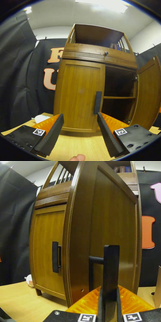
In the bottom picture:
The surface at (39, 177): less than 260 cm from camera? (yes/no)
Yes
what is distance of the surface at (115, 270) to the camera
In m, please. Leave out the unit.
0.115
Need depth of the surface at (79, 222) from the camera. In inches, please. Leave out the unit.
5.5
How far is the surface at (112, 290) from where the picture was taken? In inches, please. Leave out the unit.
4.3
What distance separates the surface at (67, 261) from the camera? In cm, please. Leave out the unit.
12.9
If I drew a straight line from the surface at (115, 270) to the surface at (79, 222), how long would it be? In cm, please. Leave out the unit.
8.4
